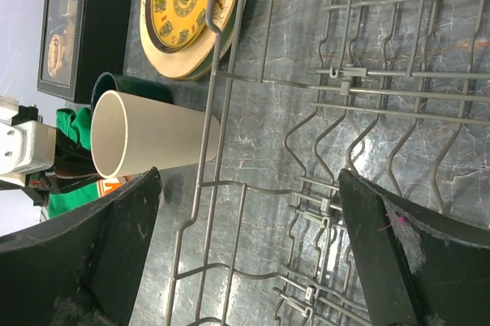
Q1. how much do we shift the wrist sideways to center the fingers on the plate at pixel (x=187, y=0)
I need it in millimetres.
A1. 80 to the left

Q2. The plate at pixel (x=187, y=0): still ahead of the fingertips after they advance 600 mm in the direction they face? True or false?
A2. false

